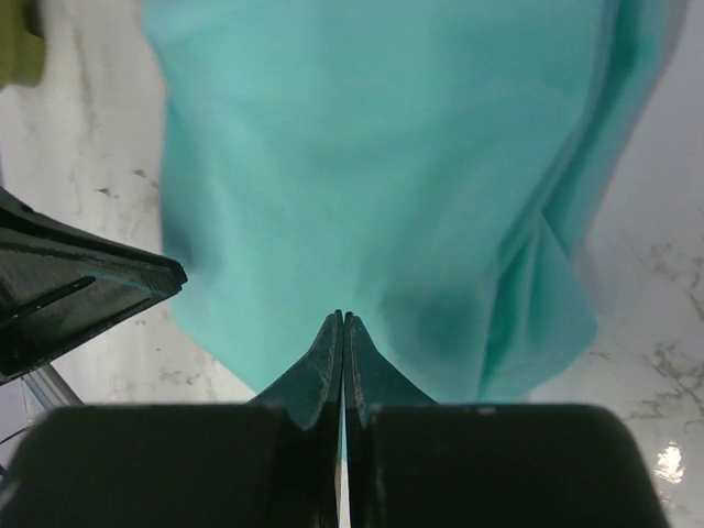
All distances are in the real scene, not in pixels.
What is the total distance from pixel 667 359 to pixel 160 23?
249 mm

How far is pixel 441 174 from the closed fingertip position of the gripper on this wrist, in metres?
0.064

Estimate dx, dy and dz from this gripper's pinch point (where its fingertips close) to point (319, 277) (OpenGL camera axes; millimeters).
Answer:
(-12, 15, -48)

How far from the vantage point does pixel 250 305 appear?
0.730ft

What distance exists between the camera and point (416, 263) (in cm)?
16.8

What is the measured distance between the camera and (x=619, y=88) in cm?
12.2

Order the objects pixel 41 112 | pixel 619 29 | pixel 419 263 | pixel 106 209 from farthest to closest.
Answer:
pixel 41 112
pixel 106 209
pixel 419 263
pixel 619 29

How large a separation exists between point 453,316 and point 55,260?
17.2cm

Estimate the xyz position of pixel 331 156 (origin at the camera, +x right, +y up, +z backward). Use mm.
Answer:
(-8, 45, -178)

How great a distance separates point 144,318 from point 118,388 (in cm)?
12.3

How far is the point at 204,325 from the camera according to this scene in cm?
24.7

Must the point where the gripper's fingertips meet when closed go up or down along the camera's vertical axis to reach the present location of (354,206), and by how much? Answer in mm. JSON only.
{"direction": "up", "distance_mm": 45}

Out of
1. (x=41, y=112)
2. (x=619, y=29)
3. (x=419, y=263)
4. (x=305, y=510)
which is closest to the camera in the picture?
(x=305, y=510)

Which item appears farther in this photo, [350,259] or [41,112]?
[41,112]

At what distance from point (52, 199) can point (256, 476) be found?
0.505 meters

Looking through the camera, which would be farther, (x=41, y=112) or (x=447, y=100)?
(x=41, y=112)

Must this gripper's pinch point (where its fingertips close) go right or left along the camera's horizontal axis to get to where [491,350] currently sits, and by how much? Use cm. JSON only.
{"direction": "right", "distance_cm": 5.4}

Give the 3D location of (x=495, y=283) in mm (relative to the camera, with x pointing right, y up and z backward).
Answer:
(52, -6, -152)

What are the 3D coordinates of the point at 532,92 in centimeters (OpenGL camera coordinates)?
(5.7, 5.3, -13.2)

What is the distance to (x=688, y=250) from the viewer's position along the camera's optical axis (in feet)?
0.399

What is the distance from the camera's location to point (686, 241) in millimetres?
121

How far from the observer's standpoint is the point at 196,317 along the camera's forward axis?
0.249 m

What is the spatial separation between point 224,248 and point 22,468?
0.195 meters

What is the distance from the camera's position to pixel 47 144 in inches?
16.22

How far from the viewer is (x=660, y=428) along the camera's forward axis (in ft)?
0.443

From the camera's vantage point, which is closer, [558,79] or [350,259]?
[558,79]
